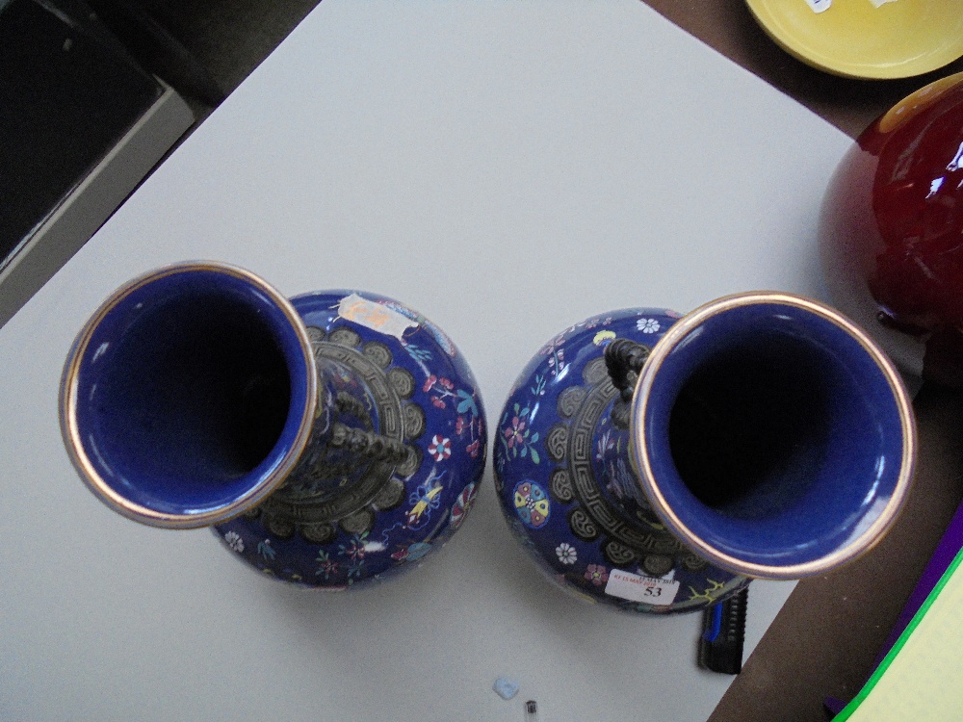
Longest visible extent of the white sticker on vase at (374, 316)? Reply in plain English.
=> Estimated 2.0 in.
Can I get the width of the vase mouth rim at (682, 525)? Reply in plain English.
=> Somewhere near 5.1 in.
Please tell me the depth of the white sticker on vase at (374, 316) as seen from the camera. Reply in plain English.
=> It's roughly 23.5 in from the lens.
